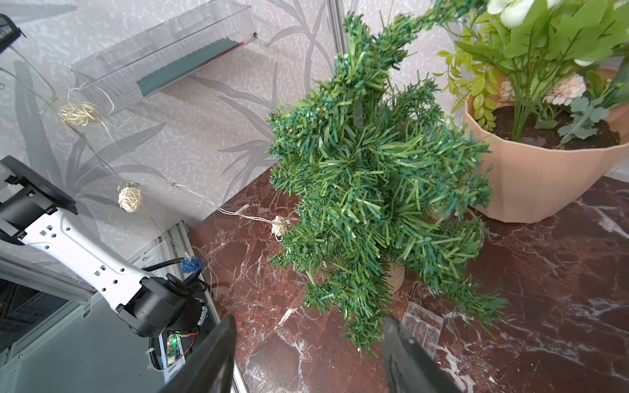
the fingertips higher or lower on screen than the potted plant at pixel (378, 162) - lower
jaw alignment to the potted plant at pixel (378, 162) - right 0.059 meters; up 0.029 meters
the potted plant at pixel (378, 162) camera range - 0.189 meters
